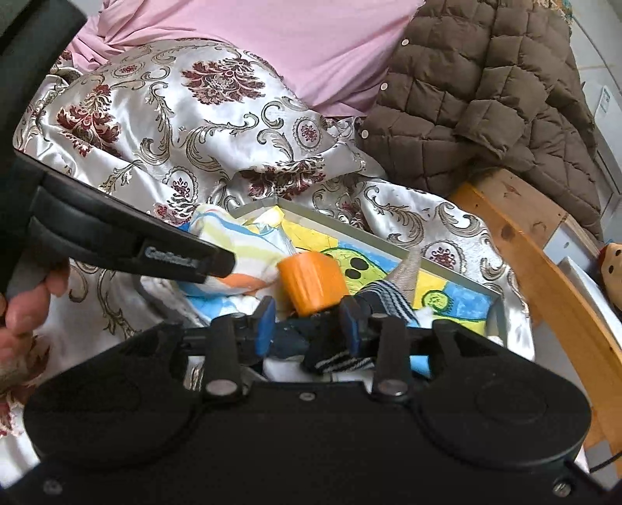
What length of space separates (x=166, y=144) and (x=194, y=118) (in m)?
0.06

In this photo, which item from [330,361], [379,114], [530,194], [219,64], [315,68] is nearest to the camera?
[330,361]

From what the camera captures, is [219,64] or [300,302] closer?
[300,302]

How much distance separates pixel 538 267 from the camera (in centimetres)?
30.2

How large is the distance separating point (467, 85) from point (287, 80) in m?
0.51

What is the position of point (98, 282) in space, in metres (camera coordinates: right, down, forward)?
(-0.208, 0.043, 0.226)

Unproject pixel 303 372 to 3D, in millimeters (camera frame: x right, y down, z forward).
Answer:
(-5, 76, 152)

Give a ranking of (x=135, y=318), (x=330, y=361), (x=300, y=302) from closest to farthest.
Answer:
(x=330, y=361)
(x=300, y=302)
(x=135, y=318)

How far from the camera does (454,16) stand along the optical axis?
45.9 cm

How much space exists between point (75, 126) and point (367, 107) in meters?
0.83

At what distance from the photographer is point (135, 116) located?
373mm

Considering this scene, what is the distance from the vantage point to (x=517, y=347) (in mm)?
249

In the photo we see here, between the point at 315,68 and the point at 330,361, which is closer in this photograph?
the point at 330,361

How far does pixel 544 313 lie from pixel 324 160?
0.41 m

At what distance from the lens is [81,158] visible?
0.32 metres

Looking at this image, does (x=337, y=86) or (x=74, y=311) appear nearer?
(x=74, y=311)

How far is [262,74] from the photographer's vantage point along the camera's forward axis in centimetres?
54.5

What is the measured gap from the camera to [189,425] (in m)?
0.04

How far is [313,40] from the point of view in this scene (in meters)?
0.74

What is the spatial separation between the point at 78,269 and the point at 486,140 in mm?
604

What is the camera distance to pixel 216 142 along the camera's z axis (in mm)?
394

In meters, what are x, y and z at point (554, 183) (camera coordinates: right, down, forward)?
(0.477, -0.106, 0.410)
